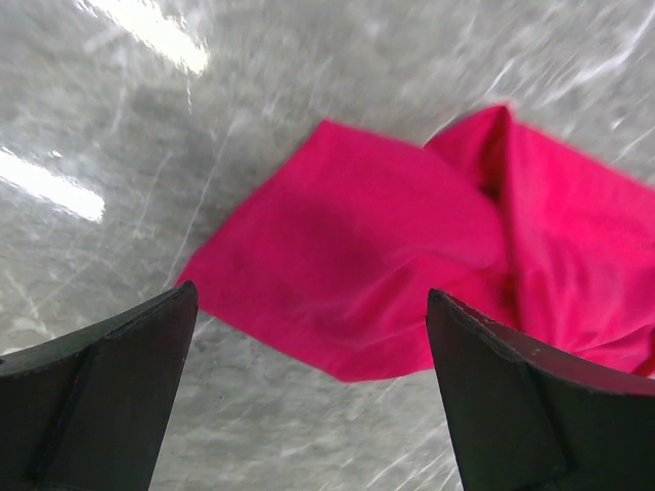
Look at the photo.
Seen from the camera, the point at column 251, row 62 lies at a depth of 18.9 cm.
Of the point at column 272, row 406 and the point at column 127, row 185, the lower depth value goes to the point at column 127, row 185.
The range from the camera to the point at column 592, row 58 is 25.9 cm.
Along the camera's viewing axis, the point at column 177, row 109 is 18.4 cm out.
